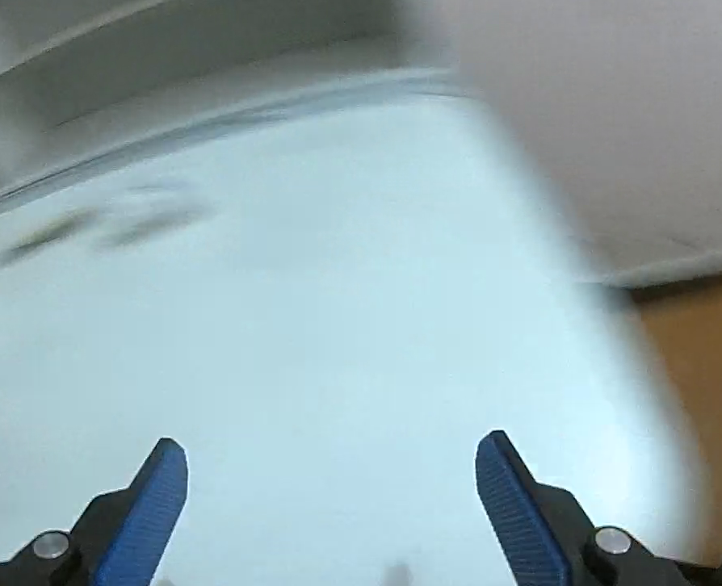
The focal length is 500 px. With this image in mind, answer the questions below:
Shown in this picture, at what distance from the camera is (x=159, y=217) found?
0.329 metres

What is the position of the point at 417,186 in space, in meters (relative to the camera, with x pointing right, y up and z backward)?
(0.035, 0.066, -0.301)

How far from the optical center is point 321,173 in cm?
33.0

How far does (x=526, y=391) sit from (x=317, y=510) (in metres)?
0.095

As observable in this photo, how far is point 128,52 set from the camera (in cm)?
51.2

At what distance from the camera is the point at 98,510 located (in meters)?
0.078

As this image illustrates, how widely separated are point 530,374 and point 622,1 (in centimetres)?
67.0

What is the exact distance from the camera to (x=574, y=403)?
184 millimetres

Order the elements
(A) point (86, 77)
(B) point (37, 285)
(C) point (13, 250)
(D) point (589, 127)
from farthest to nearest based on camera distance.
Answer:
(D) point (589, 127), (A) point (86, 77), (C) point (13, 250), (B) point (37, 285)

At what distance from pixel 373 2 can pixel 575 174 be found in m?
0.454

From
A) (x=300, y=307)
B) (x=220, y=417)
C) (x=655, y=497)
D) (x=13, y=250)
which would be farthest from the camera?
(x=13, y=250)

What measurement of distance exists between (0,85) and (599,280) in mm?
1044

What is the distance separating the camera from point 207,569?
0.159 m

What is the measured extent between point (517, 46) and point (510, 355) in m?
0.578

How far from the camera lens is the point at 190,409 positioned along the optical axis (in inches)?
8.34

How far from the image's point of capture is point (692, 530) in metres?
0.638

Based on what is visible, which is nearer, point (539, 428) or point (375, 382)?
point (539, 428)

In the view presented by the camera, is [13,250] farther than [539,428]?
Yes

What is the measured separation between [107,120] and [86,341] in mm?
371

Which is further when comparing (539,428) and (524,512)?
(539,428)

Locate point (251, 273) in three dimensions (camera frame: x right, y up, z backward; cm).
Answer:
(-6.0, 1.1, -27.0)

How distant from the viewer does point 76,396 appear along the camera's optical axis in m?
0.226

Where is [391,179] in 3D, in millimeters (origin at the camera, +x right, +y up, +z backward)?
(20, 72, -311)
